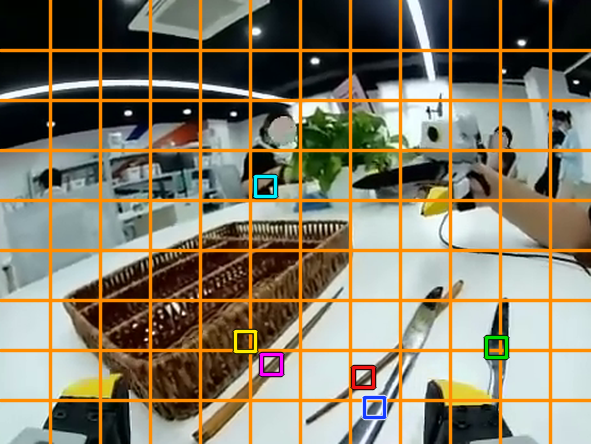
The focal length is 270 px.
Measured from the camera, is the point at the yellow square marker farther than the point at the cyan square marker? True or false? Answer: False
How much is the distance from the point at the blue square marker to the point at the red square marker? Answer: 0.028 m
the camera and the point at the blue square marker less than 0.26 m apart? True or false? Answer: True
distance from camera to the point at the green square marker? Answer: 0.153 m
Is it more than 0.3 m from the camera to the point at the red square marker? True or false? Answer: False
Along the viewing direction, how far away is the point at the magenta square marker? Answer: 0.186 m
